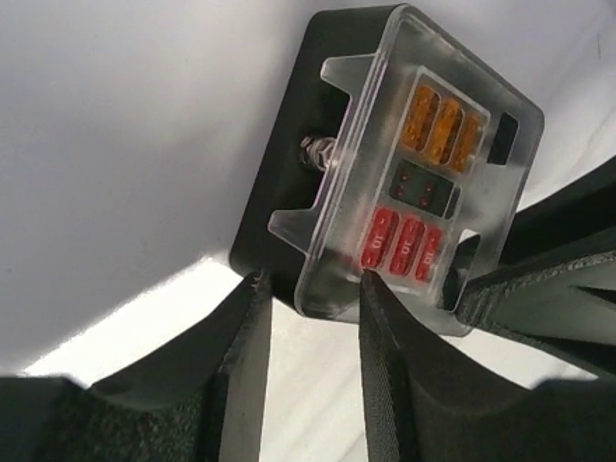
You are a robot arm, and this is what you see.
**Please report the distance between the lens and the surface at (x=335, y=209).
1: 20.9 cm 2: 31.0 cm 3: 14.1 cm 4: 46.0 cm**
3

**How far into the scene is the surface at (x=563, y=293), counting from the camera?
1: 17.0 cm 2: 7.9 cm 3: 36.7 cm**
1

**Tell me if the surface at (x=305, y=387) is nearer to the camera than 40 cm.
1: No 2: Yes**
2

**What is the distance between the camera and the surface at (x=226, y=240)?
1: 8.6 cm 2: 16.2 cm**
2

